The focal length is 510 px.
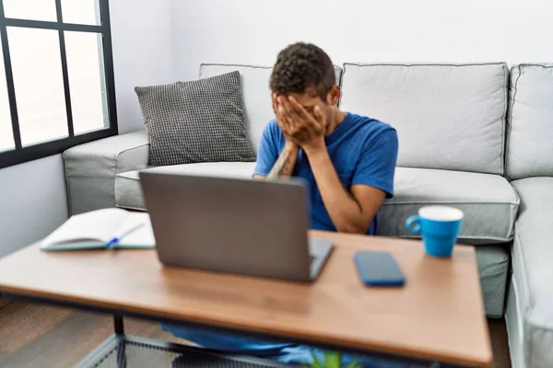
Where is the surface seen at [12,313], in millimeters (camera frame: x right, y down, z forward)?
(-1005, 493, 1937)

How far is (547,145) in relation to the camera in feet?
6.89

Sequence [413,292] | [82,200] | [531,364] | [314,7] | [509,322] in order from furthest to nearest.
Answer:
[314,7]
[82,200]
[509,322]
[531,364]
[413,292]

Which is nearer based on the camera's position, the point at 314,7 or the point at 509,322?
the point at 509,322

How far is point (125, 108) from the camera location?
2.78 meters

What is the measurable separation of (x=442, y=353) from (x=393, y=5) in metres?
2.24

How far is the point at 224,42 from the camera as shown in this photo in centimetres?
294

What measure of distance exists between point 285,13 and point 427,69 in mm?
905

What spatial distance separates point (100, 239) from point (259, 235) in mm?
396

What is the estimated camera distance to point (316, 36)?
2.75m

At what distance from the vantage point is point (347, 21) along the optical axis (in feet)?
8.79

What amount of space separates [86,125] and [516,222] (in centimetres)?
203

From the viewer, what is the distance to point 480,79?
7.22ft

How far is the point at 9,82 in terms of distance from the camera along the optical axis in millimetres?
2041

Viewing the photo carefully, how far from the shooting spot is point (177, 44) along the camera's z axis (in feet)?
10.0

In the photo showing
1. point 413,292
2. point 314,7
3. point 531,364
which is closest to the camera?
point 413,292

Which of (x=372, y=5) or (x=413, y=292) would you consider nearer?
(x=413, y=292)

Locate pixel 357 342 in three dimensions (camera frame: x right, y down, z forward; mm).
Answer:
(113, 224, 716)

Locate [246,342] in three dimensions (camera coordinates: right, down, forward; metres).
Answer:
(-0.07, 0.38, 1.21)

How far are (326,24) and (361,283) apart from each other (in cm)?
211

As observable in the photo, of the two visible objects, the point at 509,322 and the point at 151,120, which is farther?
the point at 151,120

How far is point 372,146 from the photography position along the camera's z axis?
1.32 m

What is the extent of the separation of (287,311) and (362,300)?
128mm
